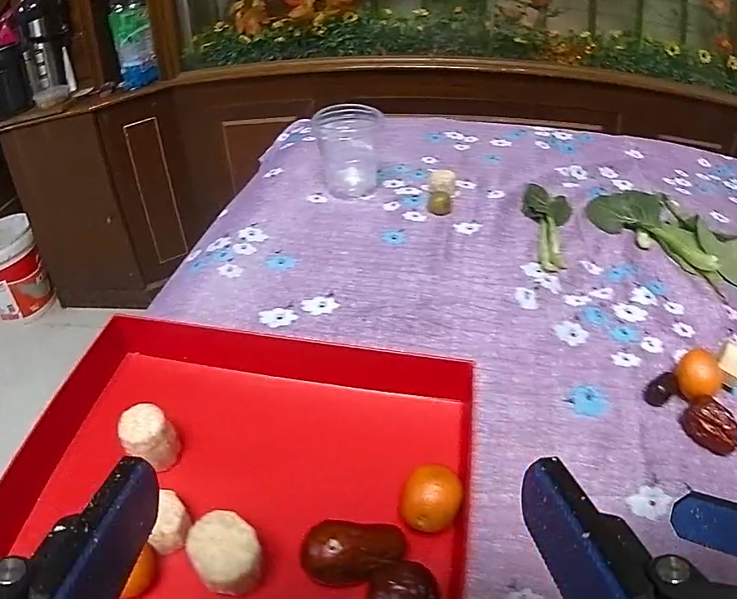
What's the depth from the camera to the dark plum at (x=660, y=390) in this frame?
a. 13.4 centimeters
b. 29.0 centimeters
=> b.
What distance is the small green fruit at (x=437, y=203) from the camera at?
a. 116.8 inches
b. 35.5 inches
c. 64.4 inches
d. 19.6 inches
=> d.
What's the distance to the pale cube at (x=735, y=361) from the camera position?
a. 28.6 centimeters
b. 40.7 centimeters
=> a.
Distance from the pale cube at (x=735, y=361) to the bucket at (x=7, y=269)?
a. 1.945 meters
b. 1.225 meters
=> a.
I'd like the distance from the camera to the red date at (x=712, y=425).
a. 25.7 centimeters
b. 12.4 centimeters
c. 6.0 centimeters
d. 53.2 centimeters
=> a.
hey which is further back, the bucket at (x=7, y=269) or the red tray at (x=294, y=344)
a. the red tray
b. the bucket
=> b.
